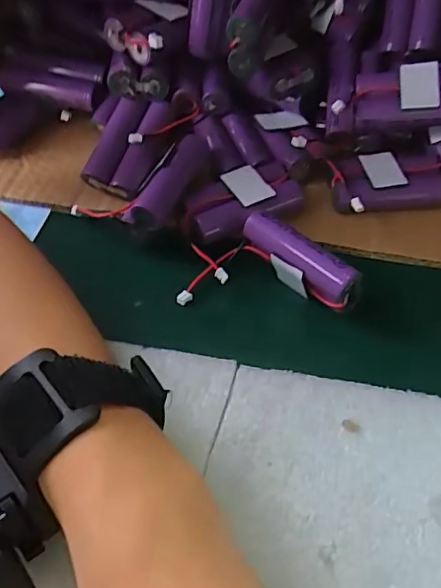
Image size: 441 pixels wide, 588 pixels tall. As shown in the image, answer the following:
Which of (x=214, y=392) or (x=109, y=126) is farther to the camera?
(x=109, y=126)

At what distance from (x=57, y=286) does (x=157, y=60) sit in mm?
161

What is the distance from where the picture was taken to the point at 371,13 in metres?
0.330

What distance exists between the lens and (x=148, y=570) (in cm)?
14.1

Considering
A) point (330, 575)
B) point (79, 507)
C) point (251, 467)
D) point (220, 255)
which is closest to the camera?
point (79, 507)

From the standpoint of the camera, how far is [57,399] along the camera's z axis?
0.563 feet

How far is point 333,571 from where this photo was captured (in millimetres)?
194

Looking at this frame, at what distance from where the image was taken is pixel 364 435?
225 millimetres

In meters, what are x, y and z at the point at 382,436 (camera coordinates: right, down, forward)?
(0.070, 0.062, 0.225)

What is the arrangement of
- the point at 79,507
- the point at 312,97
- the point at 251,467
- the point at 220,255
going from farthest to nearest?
1. the point at 312,97
2. the point at 220,255
3. the point at 251,467
4. the point at 79,507

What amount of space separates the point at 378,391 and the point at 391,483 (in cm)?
4.3

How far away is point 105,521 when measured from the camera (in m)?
0.148

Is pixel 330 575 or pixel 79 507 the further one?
pixel 330 575

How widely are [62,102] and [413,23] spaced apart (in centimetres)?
23.3

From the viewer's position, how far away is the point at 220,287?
0.285 m

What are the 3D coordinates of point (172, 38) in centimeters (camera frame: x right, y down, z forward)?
(-2.8, -15.4, 32.1)

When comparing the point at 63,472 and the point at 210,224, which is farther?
the point at 210,224

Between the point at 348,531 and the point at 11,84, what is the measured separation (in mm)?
334

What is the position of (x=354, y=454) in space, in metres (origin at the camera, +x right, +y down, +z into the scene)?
(0.057, 0.068, 0.220)

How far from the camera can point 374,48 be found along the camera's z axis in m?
0.339

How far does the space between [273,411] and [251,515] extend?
1.76 inches

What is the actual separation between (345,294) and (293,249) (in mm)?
35

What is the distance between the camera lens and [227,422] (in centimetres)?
23.0
